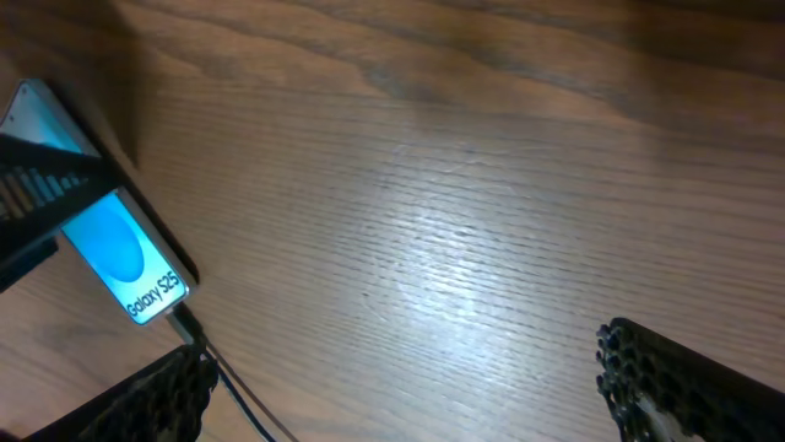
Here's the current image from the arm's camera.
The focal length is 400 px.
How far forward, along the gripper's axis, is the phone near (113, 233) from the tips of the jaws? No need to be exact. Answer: 13 centimeters
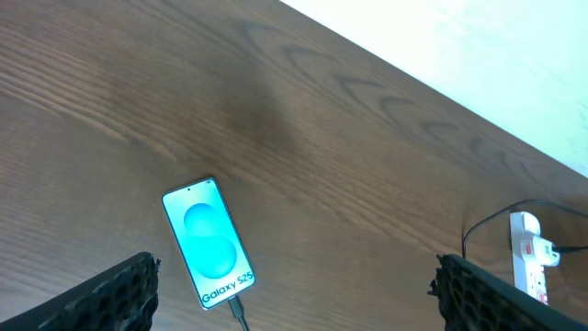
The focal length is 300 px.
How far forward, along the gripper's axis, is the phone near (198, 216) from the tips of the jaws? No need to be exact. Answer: 23 centimeters
